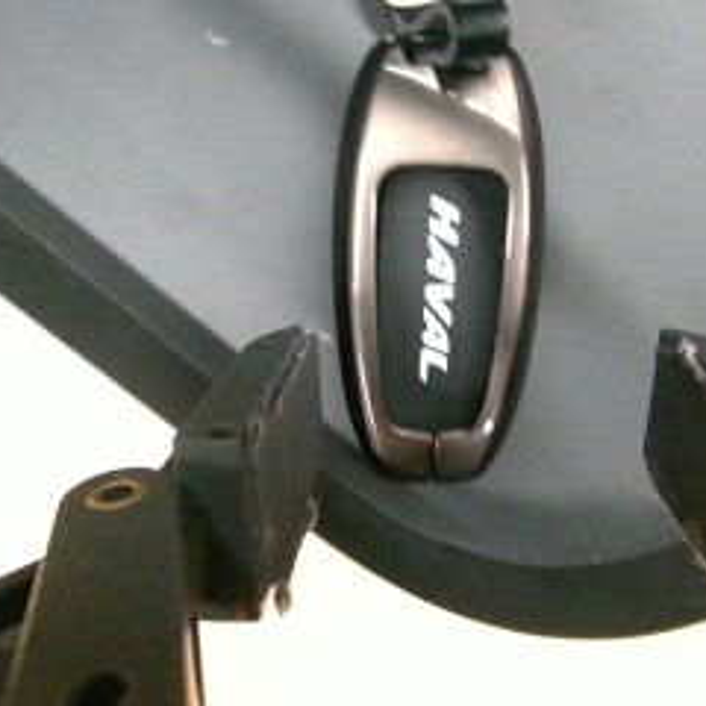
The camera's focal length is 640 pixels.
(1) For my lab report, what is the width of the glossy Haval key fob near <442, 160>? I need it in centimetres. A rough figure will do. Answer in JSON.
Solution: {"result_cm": 4}
